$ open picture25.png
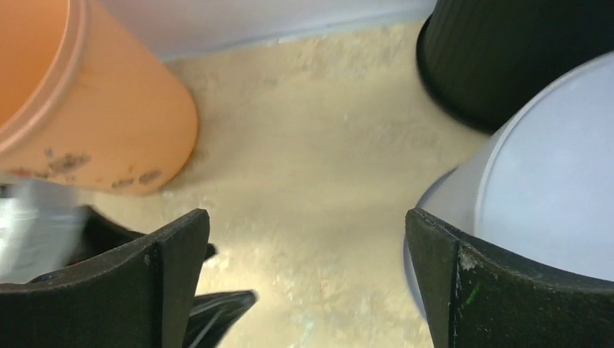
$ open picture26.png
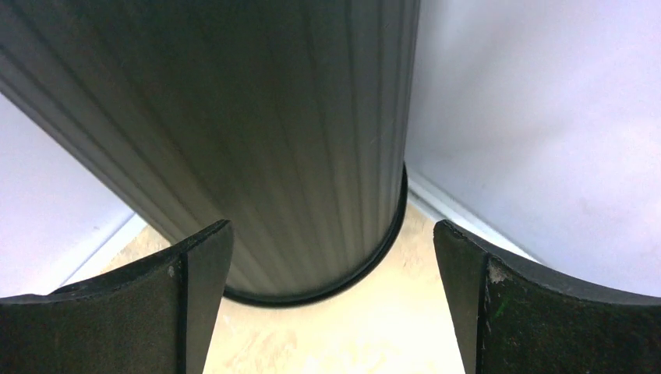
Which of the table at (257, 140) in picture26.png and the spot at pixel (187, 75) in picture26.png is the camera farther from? The table at (257, 140) in picture26.png is the farther one.
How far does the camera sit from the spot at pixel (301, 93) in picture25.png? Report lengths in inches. About 19.9 inches from the camera.
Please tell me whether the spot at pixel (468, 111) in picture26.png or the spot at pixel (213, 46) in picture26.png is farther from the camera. Probably the spot at pixel (468, 111) in picture26.png.
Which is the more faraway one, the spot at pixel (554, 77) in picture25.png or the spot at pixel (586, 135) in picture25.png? That's the spot at pixel (554, 77) in picture25.png.
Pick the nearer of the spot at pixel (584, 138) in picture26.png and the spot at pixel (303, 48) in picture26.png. The spot at pixel (303, 48) in picture26.png, I think.
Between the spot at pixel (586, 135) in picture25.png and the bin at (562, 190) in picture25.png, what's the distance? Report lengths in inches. About 1.1 inches, straight-line.
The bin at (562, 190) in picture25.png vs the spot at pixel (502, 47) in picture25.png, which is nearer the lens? The bin at (562, 190) in picture25.png is nearer the lens.
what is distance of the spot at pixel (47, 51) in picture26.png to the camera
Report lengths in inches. 4.1 inches, roughly.
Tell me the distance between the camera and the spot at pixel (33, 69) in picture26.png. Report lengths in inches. I'd say 4.4 inches.
